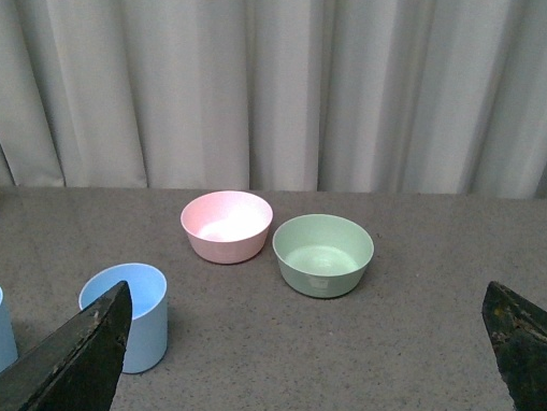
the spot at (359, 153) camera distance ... 70.3 centimeters
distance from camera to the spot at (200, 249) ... 54.1 centimeters
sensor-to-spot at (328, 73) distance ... 65.1 centimeters
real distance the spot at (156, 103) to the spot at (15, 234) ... 27.8 centimeters
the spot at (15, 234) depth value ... 60.3 centimeters
